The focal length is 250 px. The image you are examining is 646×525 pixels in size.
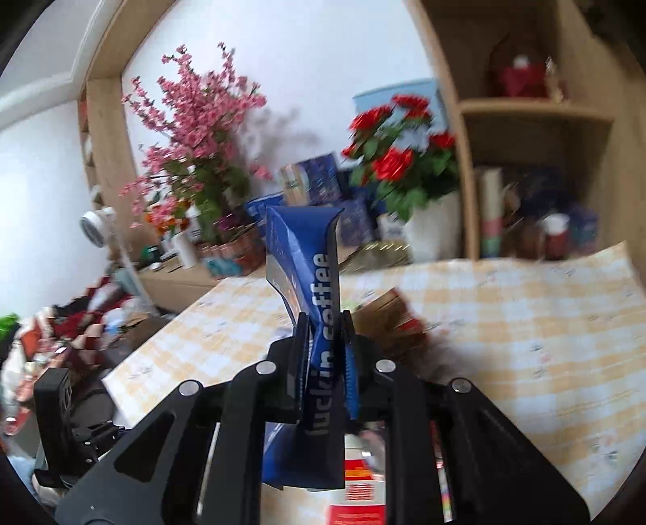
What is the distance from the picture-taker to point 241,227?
3.347 feet

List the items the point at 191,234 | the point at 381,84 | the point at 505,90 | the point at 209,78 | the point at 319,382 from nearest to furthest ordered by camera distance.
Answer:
the point at 319,382 → the point at 505,90 → the point at 381,84 → the point at 209,78 → the point at 191,234

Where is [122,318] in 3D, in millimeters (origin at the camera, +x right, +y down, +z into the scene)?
(-1108, 325, 1007)

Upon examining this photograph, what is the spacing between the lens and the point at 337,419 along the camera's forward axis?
0.08 meters

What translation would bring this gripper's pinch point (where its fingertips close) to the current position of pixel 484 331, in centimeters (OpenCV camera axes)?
(25.3, 7.8, 19.2)

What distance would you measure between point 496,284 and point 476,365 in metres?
0.21

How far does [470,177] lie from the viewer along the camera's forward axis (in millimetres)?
406

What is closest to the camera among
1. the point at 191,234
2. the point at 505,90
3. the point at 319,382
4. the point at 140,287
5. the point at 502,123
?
the point at 319,382

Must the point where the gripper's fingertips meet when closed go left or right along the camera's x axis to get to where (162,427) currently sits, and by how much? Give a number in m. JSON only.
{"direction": "left", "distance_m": 0.047}

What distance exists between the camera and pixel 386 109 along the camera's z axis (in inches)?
18.61

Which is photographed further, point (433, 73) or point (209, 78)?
point (209, 78)

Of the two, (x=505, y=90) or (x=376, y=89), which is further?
(x=376, y=89)

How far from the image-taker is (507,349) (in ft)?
0.89

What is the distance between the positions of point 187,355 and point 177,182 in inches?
32.91

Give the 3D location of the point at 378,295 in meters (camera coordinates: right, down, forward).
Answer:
(0.114, 0.075, 0.507)

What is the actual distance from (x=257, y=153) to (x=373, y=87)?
1.941ft

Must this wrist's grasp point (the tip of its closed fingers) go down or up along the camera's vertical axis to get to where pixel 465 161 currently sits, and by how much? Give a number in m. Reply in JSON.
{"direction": "up", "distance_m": 0.224}

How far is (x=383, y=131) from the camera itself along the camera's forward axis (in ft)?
1.40

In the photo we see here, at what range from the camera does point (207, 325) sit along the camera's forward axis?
56.0cm

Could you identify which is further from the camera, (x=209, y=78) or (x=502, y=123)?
(x=209, y=78)

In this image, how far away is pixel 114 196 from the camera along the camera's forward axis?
1.41m

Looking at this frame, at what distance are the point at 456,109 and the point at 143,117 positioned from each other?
1.06 meters

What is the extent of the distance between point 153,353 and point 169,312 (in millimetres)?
1113

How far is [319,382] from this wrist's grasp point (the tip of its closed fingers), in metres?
0.04

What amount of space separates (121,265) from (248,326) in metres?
1.86

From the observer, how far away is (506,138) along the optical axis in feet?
1.82

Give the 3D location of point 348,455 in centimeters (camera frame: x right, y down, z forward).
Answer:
(2.8, 22.2, 21.5)
